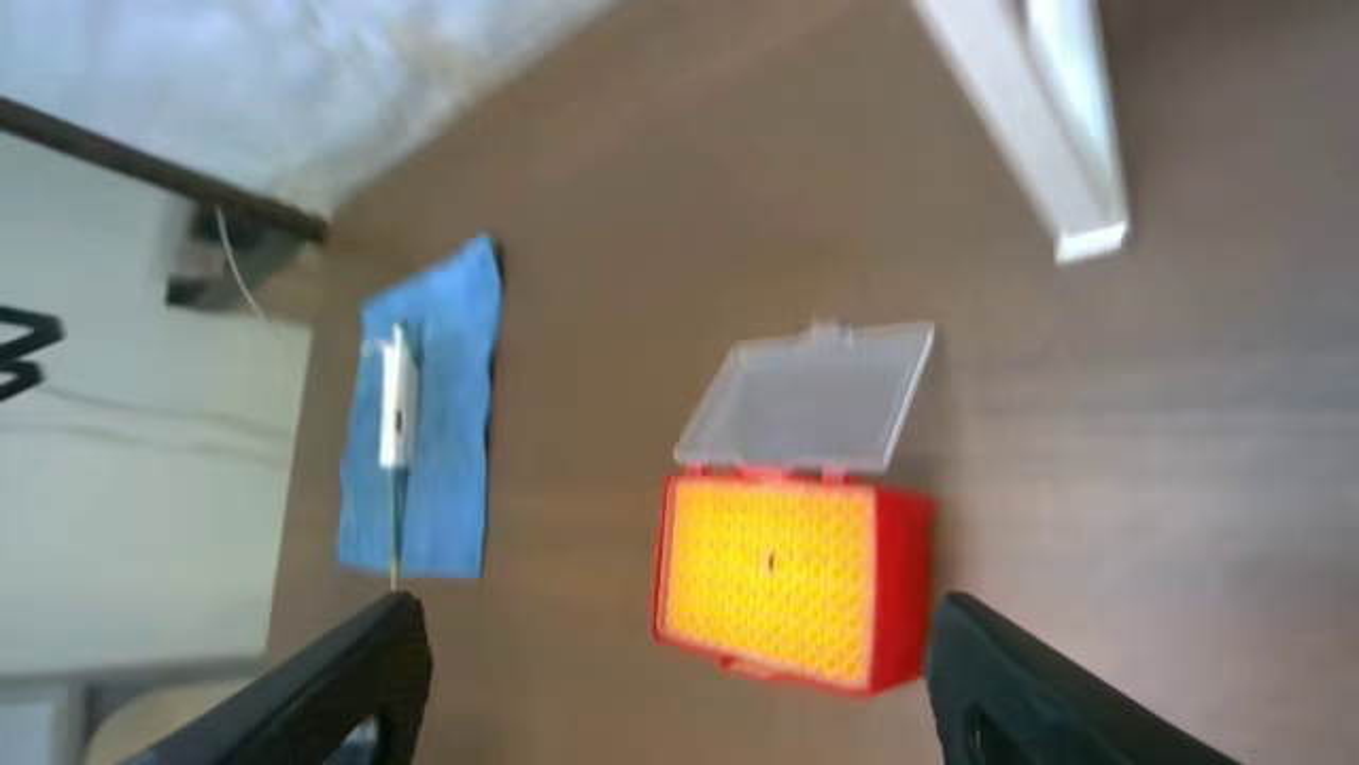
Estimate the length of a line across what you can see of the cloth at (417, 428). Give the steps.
Physical size ≈ 30.6 cm
Endpoints: (407, 574), (428, 271)
Apparent size = √((428 − 407)² + (574 − 271)²) = 304 px
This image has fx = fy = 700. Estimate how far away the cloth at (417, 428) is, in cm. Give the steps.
Depth = focal length × physical size ÷ apparent size = 700 × 30.6 ÷ 304 = 70.5 cm
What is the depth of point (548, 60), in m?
0.641
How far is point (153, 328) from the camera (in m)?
1.437
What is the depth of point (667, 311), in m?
0.474
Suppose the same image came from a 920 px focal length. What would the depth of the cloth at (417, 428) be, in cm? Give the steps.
Depth = focal length × physical size ÷ apparent size = 920 × 30.6 ÷ 304 = 92.6 cm
